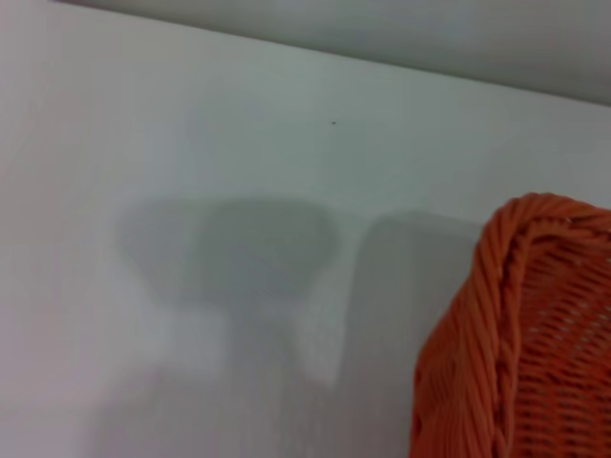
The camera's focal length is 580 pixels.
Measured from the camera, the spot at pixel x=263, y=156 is 301 mm away.
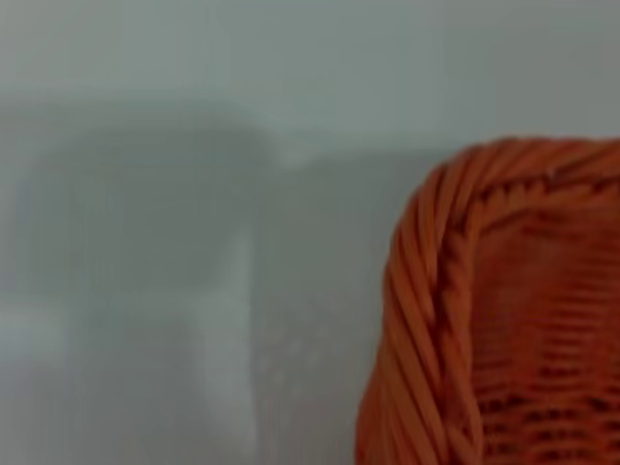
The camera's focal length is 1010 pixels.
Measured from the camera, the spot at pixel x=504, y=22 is 317 mm away.
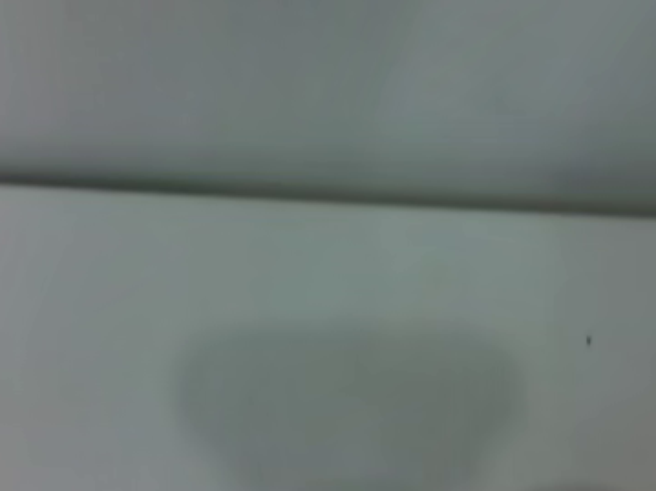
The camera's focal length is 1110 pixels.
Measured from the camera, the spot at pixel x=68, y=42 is 324 mm away.
